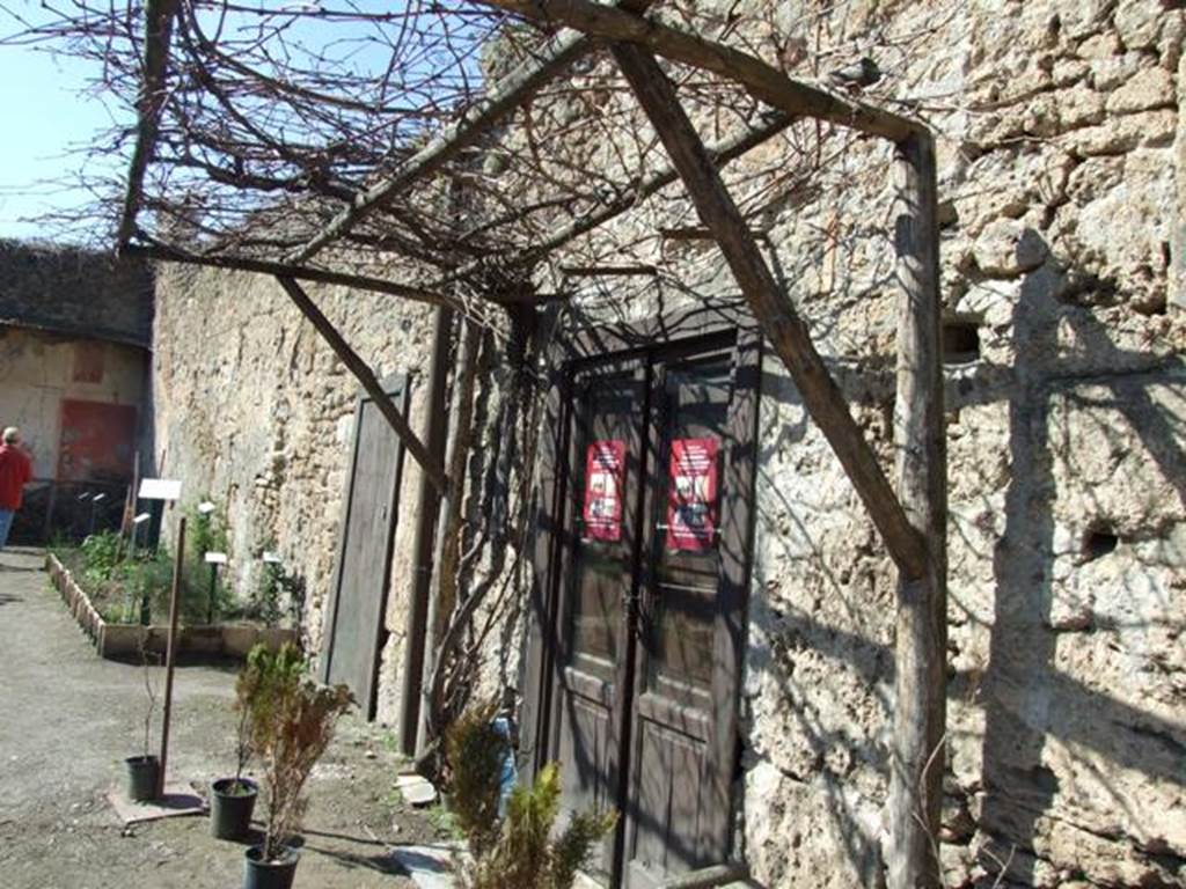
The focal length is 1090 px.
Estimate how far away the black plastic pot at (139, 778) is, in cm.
466.4
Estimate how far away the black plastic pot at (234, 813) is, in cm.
434.8
